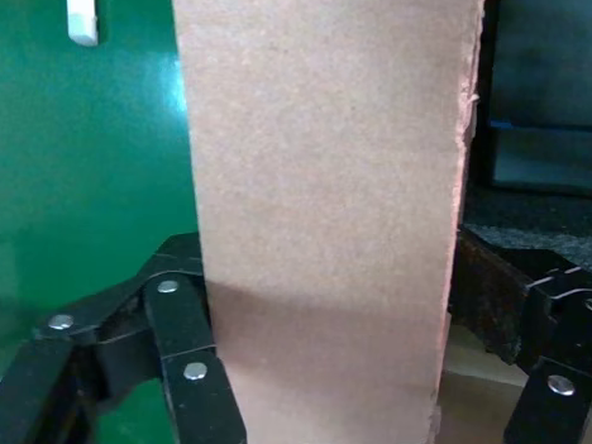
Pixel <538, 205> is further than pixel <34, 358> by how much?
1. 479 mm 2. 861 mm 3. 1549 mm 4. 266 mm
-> 4
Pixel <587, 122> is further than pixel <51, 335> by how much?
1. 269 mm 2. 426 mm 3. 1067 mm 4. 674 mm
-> 1
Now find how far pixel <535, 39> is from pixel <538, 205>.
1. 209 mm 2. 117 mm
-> 2
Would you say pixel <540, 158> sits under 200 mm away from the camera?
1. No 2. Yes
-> 1
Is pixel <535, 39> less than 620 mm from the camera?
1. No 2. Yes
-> 2
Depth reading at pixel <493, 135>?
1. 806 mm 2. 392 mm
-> 2
